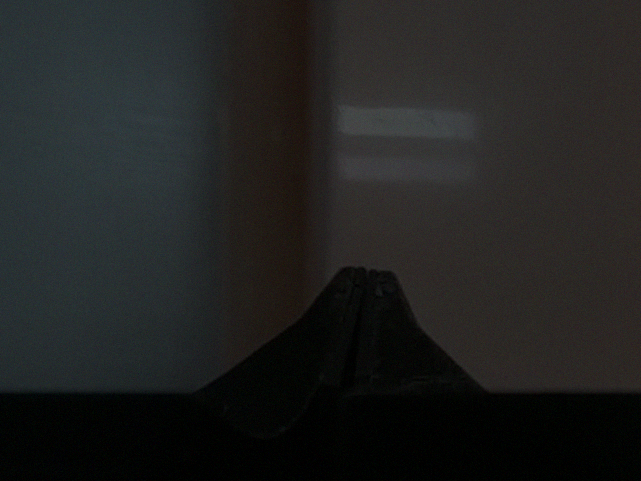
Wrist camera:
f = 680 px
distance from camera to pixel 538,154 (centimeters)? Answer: 26.7 cm
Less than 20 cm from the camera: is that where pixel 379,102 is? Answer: nope
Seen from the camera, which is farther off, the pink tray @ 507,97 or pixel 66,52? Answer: pixel 66,52
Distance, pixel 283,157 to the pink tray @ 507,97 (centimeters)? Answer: 20.3 cm
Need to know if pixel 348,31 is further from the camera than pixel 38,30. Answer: nope
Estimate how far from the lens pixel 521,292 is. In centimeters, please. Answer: 26.6 cm
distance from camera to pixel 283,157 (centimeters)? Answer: 44.2 cm
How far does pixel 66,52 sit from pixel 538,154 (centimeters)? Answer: 29.1 cm
